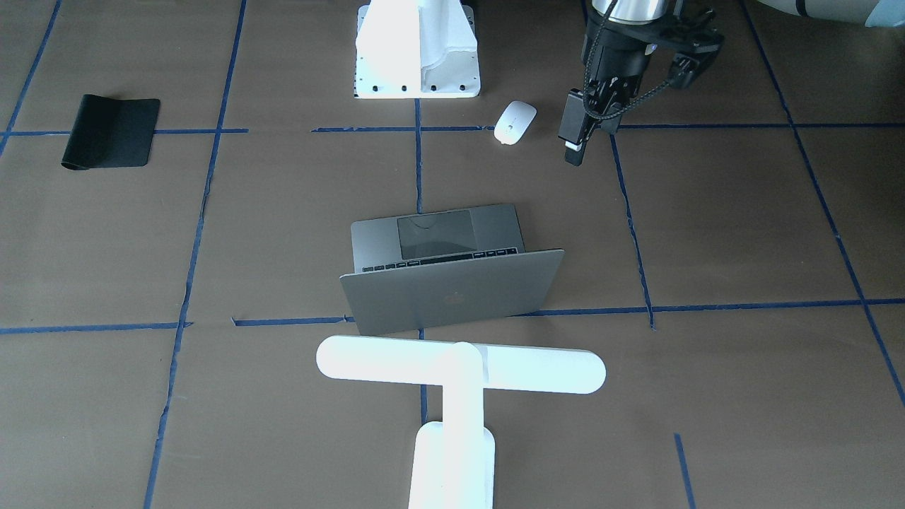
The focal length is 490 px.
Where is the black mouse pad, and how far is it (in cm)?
(107, 132), 95.9 cm
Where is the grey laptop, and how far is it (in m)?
(421, 271), 0.652 m
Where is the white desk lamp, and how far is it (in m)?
(453, 463), 0.422 m
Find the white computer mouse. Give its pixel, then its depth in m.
(515, 120), 0.986 m
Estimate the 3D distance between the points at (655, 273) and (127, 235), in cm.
95.5
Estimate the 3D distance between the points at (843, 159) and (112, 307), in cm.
142.5
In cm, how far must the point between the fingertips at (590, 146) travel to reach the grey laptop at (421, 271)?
27.4
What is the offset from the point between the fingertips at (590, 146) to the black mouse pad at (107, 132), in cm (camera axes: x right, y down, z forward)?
-85.9, -10.3, 32.8
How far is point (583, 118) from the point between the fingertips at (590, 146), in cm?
10.7
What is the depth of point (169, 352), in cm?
79.2
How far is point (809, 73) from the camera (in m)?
1.11
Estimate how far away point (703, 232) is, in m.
0.93
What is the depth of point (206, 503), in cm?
70.7
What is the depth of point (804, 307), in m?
0.88
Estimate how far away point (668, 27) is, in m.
0.49
